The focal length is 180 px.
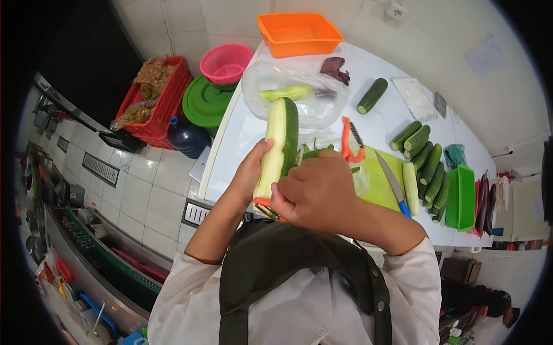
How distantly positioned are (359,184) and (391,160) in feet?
0.730

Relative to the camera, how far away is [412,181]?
0.493 m

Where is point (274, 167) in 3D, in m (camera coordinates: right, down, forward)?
(-0.018, -0.020, 0.262)

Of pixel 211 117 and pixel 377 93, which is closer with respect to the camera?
pixel 377 93

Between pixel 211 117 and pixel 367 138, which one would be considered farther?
pixel 211 117

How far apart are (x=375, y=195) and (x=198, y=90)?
111.9cm

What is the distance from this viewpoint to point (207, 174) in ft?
1.553

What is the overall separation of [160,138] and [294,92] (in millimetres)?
1132

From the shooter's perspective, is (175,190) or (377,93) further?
(175,190)

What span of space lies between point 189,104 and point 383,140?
106.9 centimetres

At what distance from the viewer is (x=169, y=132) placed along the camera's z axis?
1.042 metres

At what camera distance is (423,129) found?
0.497 metres

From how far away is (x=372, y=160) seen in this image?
0.527 meters

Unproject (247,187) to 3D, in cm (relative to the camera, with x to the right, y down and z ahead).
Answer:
(-5.8, 0.9, 26.0)

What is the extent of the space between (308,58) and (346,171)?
608 millimetres

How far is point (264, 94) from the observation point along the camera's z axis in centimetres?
47.6

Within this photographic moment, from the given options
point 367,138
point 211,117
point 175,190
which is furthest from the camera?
point 175,190

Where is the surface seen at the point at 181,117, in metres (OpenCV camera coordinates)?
(-0.826, -0.506, 1.152)

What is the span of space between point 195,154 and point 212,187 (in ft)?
3.394

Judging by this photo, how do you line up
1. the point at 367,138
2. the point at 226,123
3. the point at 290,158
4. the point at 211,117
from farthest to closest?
the point at 211,117 → the point at 367,138 → the point at 226,123 → the point at 290,158

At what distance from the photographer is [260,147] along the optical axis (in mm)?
260

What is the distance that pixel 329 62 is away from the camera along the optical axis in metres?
0.566

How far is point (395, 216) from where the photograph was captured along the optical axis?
232 mm
